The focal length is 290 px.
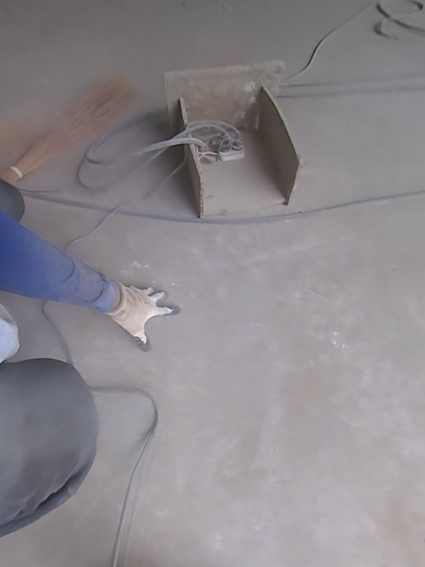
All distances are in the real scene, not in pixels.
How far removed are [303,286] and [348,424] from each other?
11.76 inches

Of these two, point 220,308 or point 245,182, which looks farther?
point 245,182

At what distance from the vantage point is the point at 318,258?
2.383 ft

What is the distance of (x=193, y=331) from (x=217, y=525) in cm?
34.1

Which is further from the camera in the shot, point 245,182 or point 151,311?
point 245,182

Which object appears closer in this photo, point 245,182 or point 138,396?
point 138,396

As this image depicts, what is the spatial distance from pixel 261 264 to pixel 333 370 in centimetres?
29.8

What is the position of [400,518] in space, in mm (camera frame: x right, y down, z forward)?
(303, 378, 465)

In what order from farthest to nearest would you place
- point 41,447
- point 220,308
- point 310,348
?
point 220,308 > point 310,348 > point 41,447

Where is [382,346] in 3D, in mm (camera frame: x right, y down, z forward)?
(357, 132, 608)

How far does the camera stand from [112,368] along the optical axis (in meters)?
0.620

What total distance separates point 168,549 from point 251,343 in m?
0.368

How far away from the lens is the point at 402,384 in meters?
0.571

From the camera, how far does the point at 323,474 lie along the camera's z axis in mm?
499

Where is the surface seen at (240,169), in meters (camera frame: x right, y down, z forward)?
(0.087, -0.352, 0.896)

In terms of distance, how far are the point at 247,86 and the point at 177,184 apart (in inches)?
14.08

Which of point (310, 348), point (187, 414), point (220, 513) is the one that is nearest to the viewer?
point (220, 513)

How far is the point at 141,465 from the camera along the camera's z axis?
0.515 m

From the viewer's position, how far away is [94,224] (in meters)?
0.836

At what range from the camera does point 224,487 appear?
0.496 m

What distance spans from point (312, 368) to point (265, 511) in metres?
0.262

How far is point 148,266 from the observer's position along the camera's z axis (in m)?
0.746

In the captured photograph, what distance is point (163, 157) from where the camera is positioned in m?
0.796
